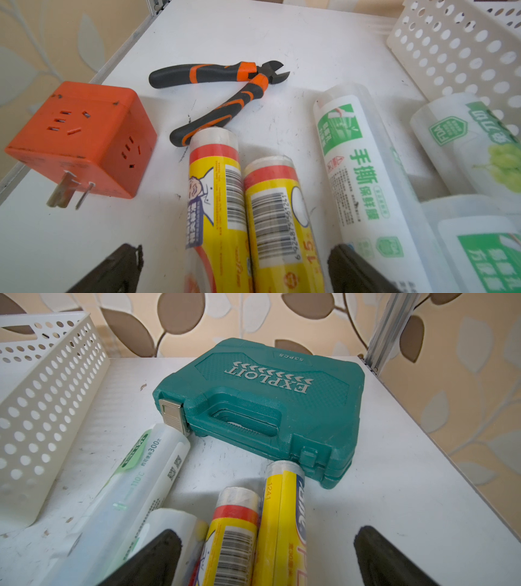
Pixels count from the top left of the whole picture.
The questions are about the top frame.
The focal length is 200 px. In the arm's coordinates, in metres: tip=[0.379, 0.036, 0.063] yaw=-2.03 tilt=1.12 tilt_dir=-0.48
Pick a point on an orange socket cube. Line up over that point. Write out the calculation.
Orange socket cube: at (81, 141)
Going straight down, the gripper lands at: (234, 260)
Error right in the picture ~ -0.094 m
Error up in the picture ~ 0.056 m
Picture right, in the arm's axes = (cos(yaw), sin(yaw)) = (cos(-2.03), sin(-2.03)) = (-0.443, -0.896)
Picture up, in the arm's axes = (-sin(yaw), cos(yaw)) = (0.896, -0.443)
Move = error right * picture right + error up * picture up = -0.094 * (-0.443, -0.896) + 0.056 * (0.896, -0.443) = (0.092, 0.059) m
Target = tip + move = (0.379, 0.036) + (0.092, 0.059) = (0.471, 0.095) m
Length of the move = sqrt(0.092**2 + 0.059**2) = 0.109 m
Lined up before moving (within 0.02 m)? 0.109 >= 0.02, so no
